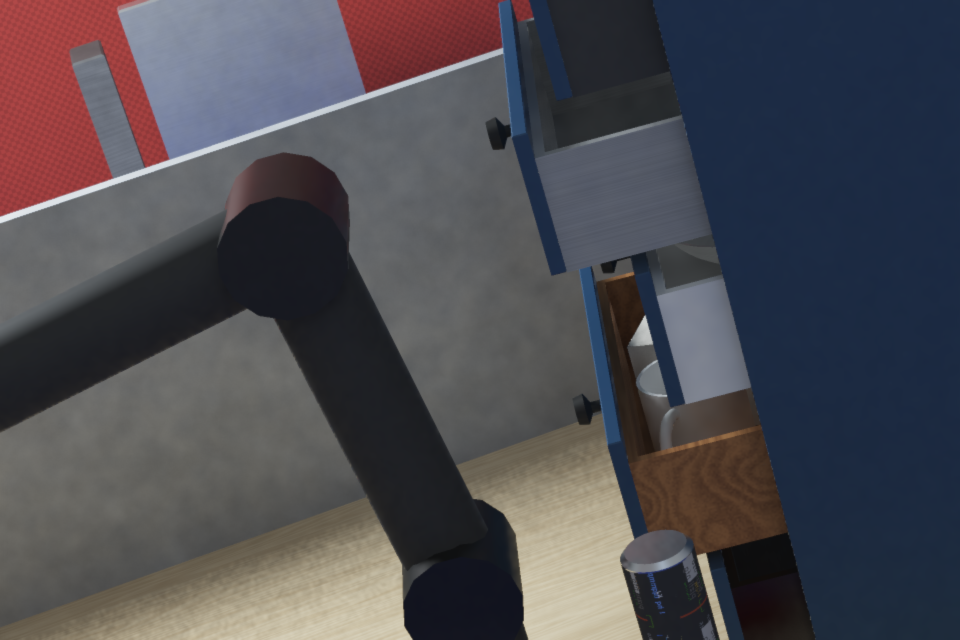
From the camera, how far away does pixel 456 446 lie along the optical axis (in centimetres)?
234.9

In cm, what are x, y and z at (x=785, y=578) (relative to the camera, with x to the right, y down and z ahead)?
(24.3, 20.5, 176.5)

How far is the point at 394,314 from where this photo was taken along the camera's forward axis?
2.29 meters

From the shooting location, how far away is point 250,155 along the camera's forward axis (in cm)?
219.8

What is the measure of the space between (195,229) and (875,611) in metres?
0.61

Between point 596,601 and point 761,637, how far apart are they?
26.4cm

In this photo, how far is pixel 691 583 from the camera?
5.071 feet

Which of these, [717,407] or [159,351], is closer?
[159,351]

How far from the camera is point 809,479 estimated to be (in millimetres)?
1706

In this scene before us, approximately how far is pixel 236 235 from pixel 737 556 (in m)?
0.66

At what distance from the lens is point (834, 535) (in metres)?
1.73

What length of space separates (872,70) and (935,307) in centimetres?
19.2

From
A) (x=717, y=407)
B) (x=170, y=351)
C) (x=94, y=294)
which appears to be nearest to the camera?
(x=94, y=294)

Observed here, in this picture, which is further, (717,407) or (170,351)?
(170,351)

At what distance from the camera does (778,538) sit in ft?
6.56

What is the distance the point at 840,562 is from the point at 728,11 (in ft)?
1.49

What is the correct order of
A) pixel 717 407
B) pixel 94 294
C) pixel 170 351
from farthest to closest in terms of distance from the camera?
pixel 170 351 > pixel 717 407 > pixel 94 294

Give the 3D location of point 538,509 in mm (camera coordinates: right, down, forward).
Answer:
(58, 189, 2214)

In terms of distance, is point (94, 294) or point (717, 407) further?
point (717, 407)

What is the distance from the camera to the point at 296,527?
2327mm

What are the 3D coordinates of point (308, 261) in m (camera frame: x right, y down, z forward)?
(-0.120, -0.041, 1.558)

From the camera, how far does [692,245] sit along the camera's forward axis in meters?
1.88

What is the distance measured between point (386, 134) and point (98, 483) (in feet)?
1.53
